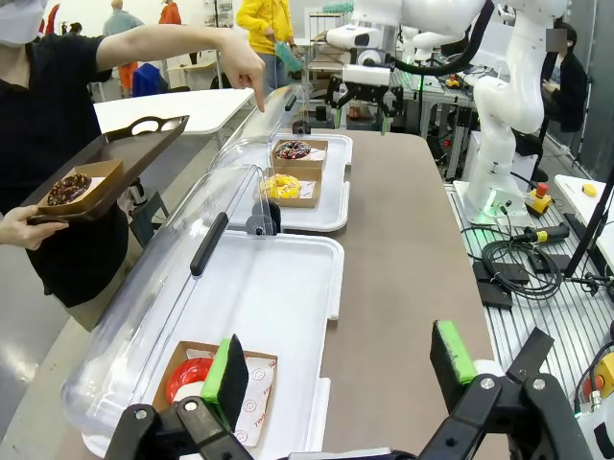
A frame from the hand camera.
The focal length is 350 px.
<question>Range to the spot at <207, 285>?
A. 3320 mm B. 1844 mm C. 1024 mm D. 569 mm</question>
<answer>D</answer>
<question>Range to the spot at <225, 204>?
A. 848 mm B. 439 mm C. 228 mm</question>
<answer>B</answer>
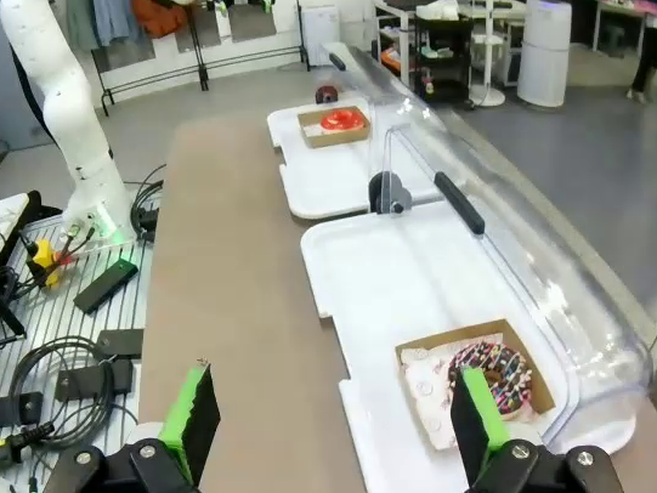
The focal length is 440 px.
<question>Range to the spot at <305, 344>?
A. 978 mm B. 534 mm C. 3281 mm D. 1792 mm</question>
<answer>B</answer>
<question>Range to the spot at <196, 301>?
A. 204 mm B. 606 mm C. 118 mm D. 351 mm</question>
<answer>B</answer>
